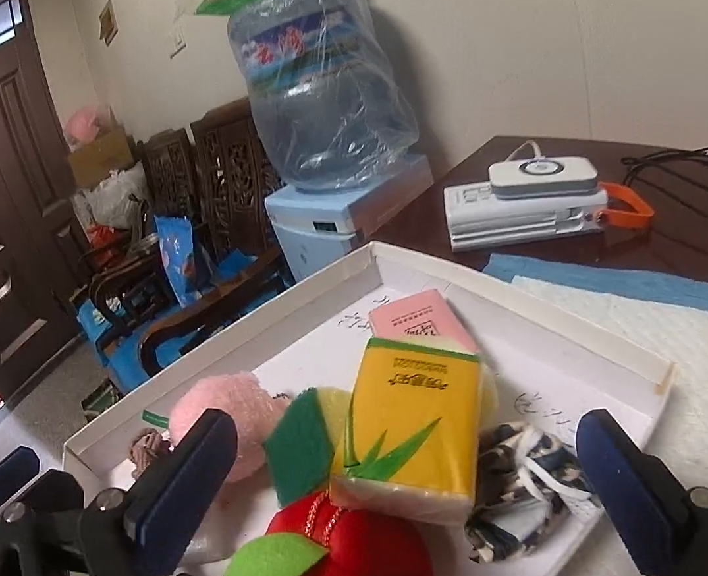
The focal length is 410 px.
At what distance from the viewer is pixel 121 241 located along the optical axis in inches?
69.48

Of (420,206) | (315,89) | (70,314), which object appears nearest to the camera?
(420,206)

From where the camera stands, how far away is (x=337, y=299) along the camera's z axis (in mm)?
329

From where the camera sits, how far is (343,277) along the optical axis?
1.073 ft

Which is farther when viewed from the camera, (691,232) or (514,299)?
(691,232)

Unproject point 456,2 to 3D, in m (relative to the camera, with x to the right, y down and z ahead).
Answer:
(0.162, -0.503, 0.569)

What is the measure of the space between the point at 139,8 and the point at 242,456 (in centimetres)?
185.5

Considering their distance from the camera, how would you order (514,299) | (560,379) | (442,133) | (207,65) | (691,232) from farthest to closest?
1. (207,65)
2. (442,133)
3. (691,232)
4. (514,299)
5. (560,379)

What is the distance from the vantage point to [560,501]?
13.0 centimetres

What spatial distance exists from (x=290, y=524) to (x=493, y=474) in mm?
84

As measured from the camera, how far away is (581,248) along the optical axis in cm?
30.9

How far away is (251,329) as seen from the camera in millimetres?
296

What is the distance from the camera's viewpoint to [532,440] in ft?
0.474

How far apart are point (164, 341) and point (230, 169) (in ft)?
2.127

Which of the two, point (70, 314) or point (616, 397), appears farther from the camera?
point (70, 314)

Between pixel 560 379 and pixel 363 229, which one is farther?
pixel 363 229

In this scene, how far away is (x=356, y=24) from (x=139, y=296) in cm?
116.9

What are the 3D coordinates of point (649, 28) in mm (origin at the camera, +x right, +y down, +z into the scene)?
(414, -389, 384)

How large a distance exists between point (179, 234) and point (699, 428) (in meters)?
1.027

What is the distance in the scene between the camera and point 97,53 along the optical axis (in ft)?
5.832

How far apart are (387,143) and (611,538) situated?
65.0 cm

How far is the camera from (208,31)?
105.1cm

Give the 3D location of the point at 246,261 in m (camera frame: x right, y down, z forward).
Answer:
(-0.327, -0.081, 1.206)
